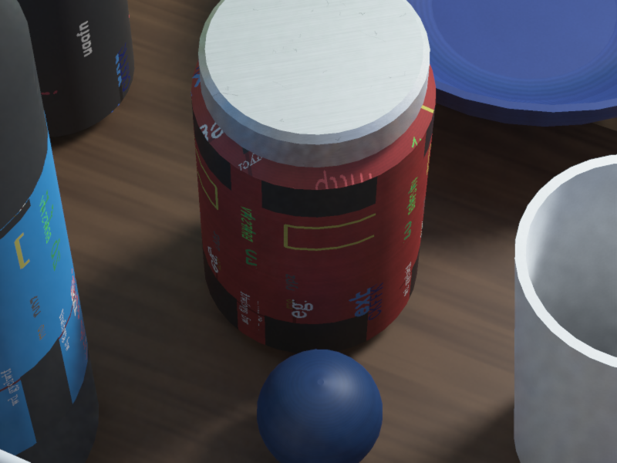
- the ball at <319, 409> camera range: 56 centimetres.
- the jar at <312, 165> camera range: 52 centimetres.
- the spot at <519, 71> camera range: 67 centimetres.
